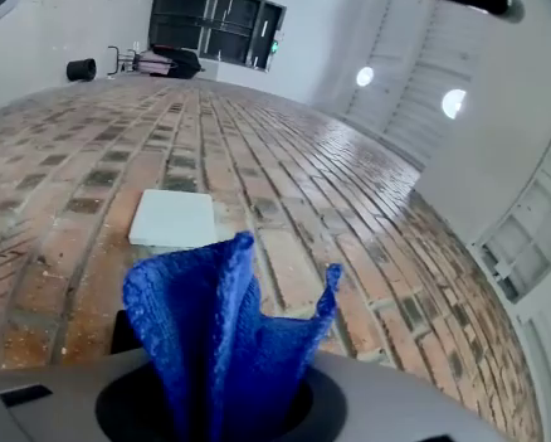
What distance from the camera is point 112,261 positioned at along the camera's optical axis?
0.129 meters

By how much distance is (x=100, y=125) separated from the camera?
342mm

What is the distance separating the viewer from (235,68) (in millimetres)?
3199

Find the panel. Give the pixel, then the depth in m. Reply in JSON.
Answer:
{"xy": [174, 217], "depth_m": 0.189}

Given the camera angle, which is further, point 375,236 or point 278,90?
point 278,90

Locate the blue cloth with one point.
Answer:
(222,321)

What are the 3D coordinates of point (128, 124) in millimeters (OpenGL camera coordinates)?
(-370, 273, -386)

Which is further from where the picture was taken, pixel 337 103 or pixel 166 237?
pixel 337 103

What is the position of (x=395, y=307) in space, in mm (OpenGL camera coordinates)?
(167, -111, -230)

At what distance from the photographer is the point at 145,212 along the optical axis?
0.584 feet

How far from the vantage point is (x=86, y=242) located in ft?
0.420

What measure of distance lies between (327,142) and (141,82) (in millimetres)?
1566

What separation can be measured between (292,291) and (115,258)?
177 mm

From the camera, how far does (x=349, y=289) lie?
222mm

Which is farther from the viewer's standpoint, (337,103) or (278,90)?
(337,103)

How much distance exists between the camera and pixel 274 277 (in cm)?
19.3

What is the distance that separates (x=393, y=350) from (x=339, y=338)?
0.080 meters

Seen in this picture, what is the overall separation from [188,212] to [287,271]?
13.2 cm

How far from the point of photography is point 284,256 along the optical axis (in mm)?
223
